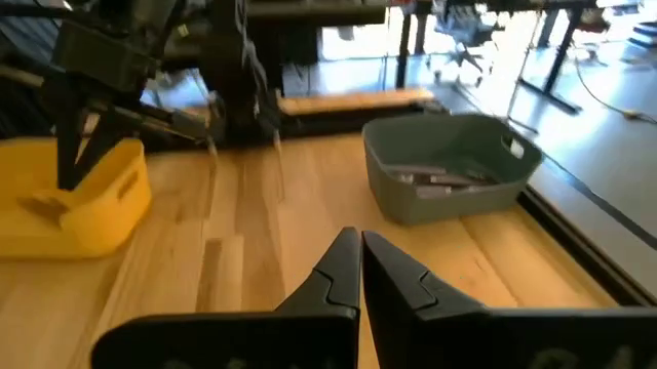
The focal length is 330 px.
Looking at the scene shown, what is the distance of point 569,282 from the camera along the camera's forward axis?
0.345 m

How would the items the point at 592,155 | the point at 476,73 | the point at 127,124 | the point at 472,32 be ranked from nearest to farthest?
the point at 127,124 < the point at 592,155 < the point at 472,32 < the point at 476,73

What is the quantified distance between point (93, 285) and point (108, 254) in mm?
42

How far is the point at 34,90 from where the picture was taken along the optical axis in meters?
0.255

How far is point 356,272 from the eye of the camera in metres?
0.073

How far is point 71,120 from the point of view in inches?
10.53

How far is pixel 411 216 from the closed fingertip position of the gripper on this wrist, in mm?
303

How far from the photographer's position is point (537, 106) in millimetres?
2709

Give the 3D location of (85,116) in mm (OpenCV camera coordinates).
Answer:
(-209, -57, 275)

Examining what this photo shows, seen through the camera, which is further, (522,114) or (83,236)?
(522,114)

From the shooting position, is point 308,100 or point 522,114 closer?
point 308,100

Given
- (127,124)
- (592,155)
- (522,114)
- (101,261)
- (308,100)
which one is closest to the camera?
(127,124)

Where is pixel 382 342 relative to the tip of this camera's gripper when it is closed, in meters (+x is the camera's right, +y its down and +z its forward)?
(0.000, 0.018, -0.032)

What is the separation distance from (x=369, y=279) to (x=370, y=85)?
2947mm

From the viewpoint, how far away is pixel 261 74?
1.748ft

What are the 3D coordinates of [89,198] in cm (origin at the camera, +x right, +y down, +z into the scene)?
(-33.2, 1.9, 44.5)

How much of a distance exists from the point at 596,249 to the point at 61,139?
530mm

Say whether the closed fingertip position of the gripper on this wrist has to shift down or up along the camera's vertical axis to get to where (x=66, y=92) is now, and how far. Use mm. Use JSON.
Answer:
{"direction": "up", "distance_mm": 91}

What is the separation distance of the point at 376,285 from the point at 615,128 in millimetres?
3107

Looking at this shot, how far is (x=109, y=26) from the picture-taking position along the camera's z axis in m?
0.243

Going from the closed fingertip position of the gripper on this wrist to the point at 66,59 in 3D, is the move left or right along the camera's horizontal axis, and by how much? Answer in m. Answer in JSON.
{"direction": "left", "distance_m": 0.202}

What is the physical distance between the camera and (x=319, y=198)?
0.458 meters

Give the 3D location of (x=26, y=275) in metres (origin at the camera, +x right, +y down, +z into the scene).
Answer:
(-0.331, 0.097, 0.352)

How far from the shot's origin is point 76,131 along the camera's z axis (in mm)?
271

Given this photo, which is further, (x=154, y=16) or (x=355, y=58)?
(x=355, y=58)

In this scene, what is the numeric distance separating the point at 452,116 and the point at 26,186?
59.3 cm

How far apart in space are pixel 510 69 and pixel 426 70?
32.52 inches
